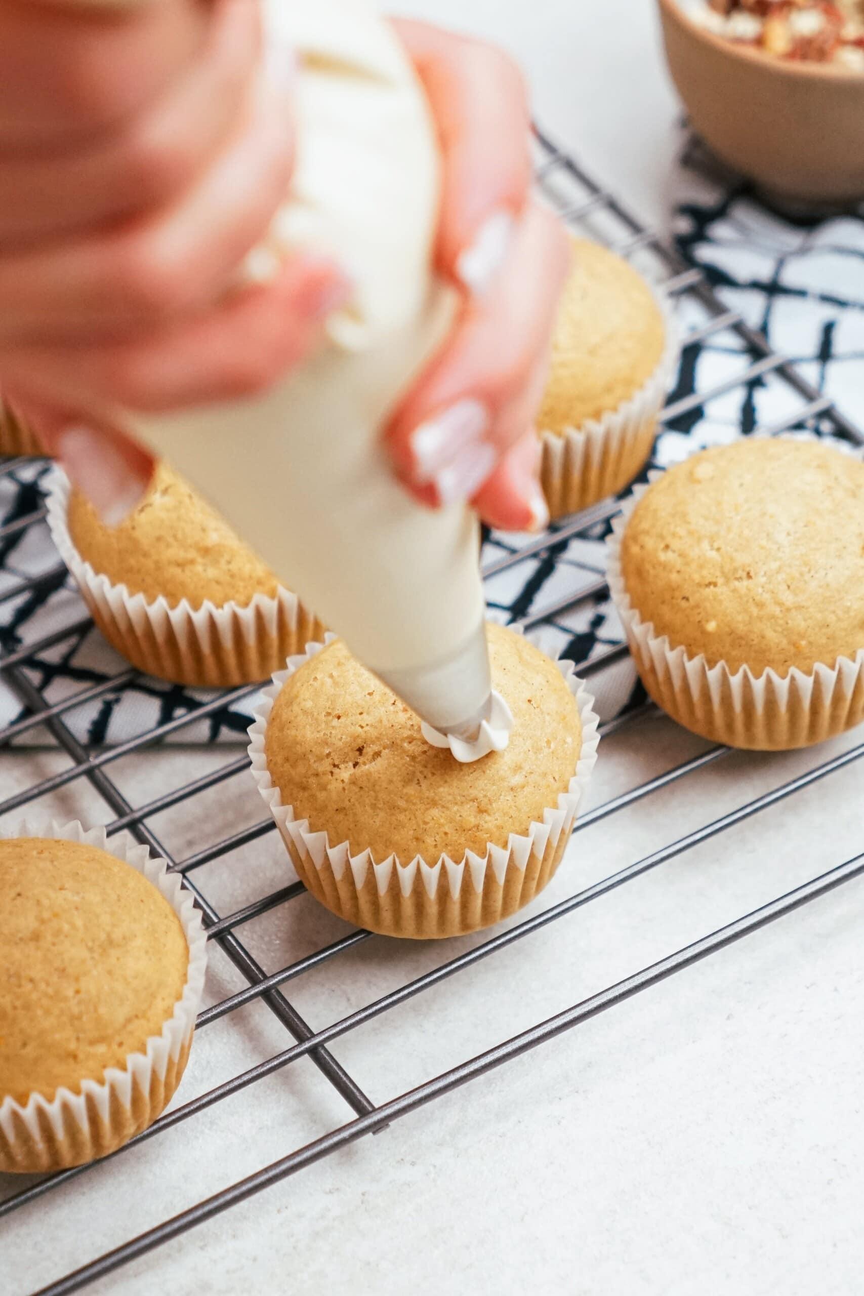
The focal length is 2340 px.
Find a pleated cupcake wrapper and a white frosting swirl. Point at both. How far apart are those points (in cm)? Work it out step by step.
Pleated cupcake wrapper: pixel (420, 879), depth ≈ 49.7 cm
White frosting swirl: pixel (483, 739), depth ≈ 48.7 cm
Gap in the image plane ≈ 3.3 cm
Depth gap = 49.7 - 48.7 = 1.0 cm
Total distance = √(gap in the image plane² + depth gap²) = √(3.3² + 1.0²) = 3.4 cm
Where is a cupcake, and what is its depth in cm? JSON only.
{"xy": [417, 791], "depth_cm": 49.5}
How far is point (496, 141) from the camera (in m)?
0.341
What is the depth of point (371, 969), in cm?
52.5
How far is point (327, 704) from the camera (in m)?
0.510
